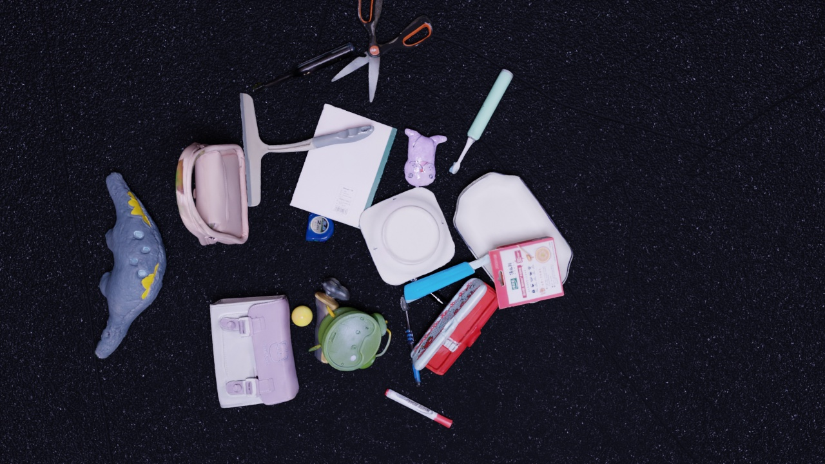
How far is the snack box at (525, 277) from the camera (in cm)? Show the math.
Edges: (493, 279), (559, 266)
Actual span parallel to the image plane ≈ 12.6 cm
Span in pixels = √((559 − 493)² + (279 − 266)²) = 67 px
Focal length ≈ 590 px
Distance = focal length × actual span / span in pixels = 590 × 12.6 / 67 = 111.0 cm
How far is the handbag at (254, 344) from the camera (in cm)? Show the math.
Edges: (254, 297), (254, 405)
Actual span parallel to the image plane ≈ 20.6 cm
Span in pixels = 405 − 297 = 108 px
Distance = focal length × actual span / span in pixels = 590 × 20.6 / 108 = 112.5 cm
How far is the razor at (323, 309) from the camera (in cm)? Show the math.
Edges: (341, 282), (315, 356)
Actual span parallel to the image plane ≈ 15.1 cm
Span in pixels = √((341 − 315)² + (356 − 282)²) = 78 px
Distance = focal length × actual span / span in pixels = 590 × 15.1 / 78 = 114.2 cm
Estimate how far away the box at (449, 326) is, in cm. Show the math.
Edges: (488, 284), (421, 370)
Actual span parallel to the image plane ≈ 20.4 cm
Span in pixels = √((488 − 421)² + (370 − 284)²) = 109 px
Distance = focal length × actual span / span in pixels = 590 × 20.4 / 109 = 110.4 cm
